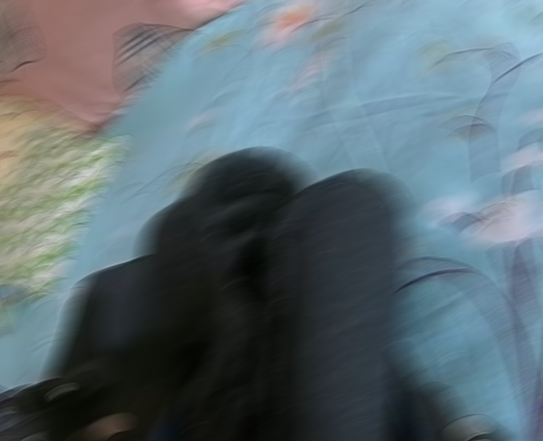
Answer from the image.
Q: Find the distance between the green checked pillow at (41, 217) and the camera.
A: 0.632 m
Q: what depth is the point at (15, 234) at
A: 0.613 m
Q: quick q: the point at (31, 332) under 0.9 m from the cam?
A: Yes
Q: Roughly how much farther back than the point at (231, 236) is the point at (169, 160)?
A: 0.357 m
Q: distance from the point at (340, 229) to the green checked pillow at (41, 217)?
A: 0.686 m
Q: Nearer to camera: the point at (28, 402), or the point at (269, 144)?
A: The point at (28, 402)
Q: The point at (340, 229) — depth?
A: 0.117 m
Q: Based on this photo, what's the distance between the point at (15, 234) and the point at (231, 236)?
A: 0.691 m
